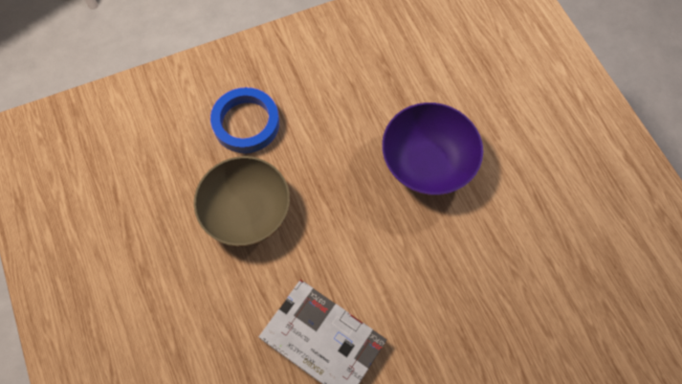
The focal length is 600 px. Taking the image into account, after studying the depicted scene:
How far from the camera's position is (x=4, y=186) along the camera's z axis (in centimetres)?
91.6

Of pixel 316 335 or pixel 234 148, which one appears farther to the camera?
pixel 234 148

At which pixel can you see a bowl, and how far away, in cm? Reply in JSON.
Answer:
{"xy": [432, 148], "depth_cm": 94.0}

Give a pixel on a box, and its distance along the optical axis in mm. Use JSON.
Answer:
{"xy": [323, 340], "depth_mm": 815}

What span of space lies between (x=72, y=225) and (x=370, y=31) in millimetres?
569

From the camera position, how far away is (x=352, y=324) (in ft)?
2.699

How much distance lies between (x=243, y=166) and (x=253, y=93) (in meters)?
0.127

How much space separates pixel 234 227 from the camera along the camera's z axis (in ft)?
2.921

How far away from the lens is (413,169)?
3.041ft

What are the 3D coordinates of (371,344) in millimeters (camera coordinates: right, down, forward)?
(42, 207, 813)

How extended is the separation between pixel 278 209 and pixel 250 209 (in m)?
0.045

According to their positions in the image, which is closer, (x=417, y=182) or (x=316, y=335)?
(x=316, y=335)

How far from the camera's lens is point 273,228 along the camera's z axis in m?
0.872

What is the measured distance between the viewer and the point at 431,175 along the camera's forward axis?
0.923 m

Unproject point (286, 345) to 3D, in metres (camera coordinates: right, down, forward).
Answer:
(-0.074, 0.207, 0.812)

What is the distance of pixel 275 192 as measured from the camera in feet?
2.959

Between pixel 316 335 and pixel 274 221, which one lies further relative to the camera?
pixel 274 221

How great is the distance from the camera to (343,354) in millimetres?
808

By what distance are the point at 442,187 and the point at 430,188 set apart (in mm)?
17
